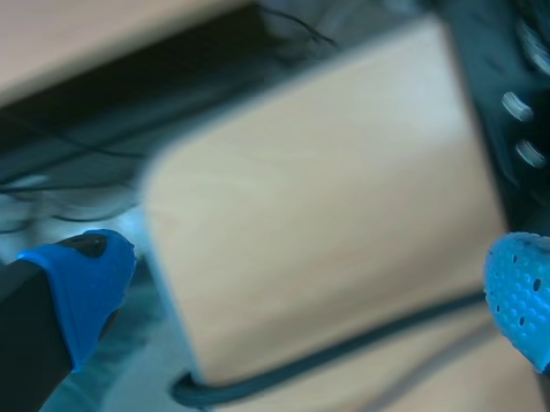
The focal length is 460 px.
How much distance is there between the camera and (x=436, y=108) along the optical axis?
30.5 centimetres

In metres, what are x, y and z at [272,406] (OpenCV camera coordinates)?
(-0.002, 0.149, 0.326)

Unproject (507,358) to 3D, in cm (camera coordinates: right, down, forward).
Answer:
(16.3, 10.7, 31.1)

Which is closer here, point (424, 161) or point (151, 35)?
point (424, 161)

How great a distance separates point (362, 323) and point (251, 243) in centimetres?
9.7

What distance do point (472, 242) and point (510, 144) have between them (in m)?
0.068

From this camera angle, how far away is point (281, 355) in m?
0.323

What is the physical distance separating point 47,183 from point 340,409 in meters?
0.619

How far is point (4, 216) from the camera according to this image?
0.955 meters

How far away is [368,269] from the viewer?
1.034 ft

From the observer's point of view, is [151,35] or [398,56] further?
[151,35]

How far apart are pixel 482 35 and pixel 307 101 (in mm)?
117

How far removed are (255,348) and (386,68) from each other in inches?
8.46

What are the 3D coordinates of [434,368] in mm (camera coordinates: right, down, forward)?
(113, 116, 315)

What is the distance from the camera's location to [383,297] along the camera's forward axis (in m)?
0.316

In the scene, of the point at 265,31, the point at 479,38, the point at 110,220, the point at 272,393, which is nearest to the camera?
the point at 479,38

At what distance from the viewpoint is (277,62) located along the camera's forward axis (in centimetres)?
50.8

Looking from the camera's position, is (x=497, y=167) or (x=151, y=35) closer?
(x=497, y=167)

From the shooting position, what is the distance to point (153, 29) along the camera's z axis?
13.45 inches

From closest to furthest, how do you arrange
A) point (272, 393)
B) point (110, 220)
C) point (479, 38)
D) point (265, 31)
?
point (479, 38)
point (272, 393)
point (265, 31)
point (110, 220)

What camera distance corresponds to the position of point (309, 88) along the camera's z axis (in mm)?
312

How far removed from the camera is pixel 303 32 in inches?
40.87

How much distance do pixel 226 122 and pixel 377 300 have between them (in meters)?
0.163
